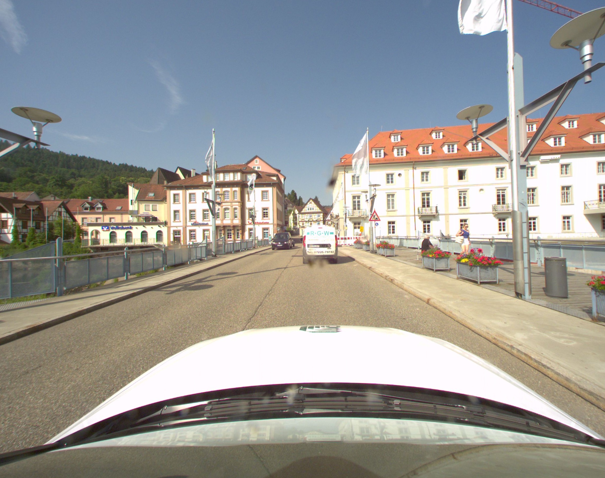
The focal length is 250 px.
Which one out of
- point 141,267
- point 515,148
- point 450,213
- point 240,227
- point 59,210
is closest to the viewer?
point 515,148

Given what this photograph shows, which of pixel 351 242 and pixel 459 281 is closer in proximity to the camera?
pixel 459 281

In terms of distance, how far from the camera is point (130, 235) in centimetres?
4512

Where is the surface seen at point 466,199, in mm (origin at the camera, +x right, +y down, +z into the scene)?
(21160, -4986, 30749)

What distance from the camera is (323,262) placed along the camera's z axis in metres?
12.7

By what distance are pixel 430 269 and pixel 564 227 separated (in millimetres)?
33668

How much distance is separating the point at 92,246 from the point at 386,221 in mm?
46994

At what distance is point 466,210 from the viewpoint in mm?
30270

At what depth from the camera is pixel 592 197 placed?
27.5m

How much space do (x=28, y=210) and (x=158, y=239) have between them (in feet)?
99.4

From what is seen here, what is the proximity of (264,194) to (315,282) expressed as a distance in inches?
1690

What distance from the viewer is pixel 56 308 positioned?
18.1 ft

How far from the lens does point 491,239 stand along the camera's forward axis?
29.6 metres

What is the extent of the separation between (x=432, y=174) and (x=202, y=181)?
37048 millimetres

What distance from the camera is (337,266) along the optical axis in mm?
11152

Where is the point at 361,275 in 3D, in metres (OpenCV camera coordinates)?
(2.04, 1.24, 8.44)

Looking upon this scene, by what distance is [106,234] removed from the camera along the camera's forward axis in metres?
44.7

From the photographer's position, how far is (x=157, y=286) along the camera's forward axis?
7.72 m

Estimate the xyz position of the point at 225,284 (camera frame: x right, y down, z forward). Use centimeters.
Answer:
(-231, 136, 774)

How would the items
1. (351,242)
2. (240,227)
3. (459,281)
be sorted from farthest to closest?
(240,227), (351,242), (459,281)

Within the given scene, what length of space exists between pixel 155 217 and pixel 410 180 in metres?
53.6

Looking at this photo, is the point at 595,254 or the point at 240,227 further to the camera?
the point at 240,227

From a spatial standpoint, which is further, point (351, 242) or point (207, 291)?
point (351, 242)
